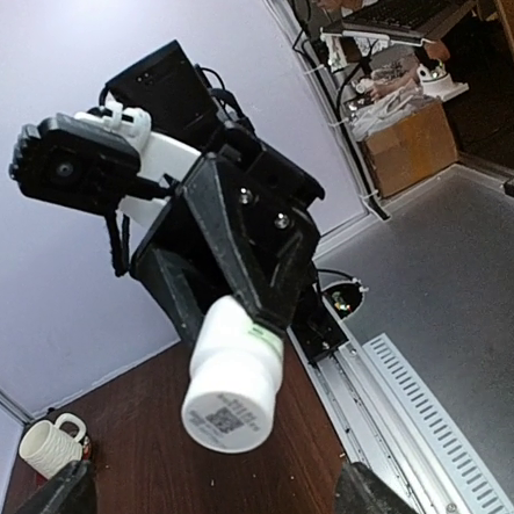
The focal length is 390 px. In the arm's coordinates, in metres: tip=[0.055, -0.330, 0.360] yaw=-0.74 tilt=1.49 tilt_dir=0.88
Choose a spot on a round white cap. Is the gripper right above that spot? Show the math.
Round white cap: pixel (231, 396)
Where the gripper would land: below the picture
Gap right in the picture ≈ 0.012 m
Gap up in the picture ≈ 0.016 m
Picture right, in the arm's axes = (cos(yaw), sin(yaw)) = (cos(-0.74), sin(-0.74)) = (0.738, -0.674)
Picture up, in the arm's axes = (-sin(yaw), cos(yaw)) = (0.674, 0.738)
Move = gap right · picture right + gap up · picture up = 0.012 · (0.738, -0.674) + 0.016 · (0.674, 0.738) = (0.020, 0.004) m
Target = tip + move = (0.055, -0.330) + (0.020, 0.004) = (0.075, -0.326) m
Length of the move = √(0.020² + 0.004²) = 0.02040 m
Lined up (within 0.02 m)? 0.02040 ≥ 0.02, so no
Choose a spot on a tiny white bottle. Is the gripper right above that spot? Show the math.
Tiny white bottle: pixel (239, 355)
Where the gripper would land: below the picture
Gap right in the picture ≈ 0.015 m
Gap up in the picture ≈ 0.031 m
Picture right, in the arm's axes = (cos(yaw), sin(yaw)) = (cos(-0.74), sin(-0.74)) = (0.738, -0.674)
Picture up, in the arm's axes = (-sin(yaw), cos(yaw)) = (0.674, 0.738)
Move = gap right · picture right + gap up · picture up = 0.015 · (0.738, -0.674) + 0.031 · (0.674, 0.738) = (0.032, 0.013) m
Target = tip + move = (0.055, -0.330) + (0.032, 0.013) = (0.087, -0.317) m
Length of the move = √(0.032² + 0.013²) = 0.035 m
Lined up (within 0.02 m)? 0.035 ≥ 0.02, so no
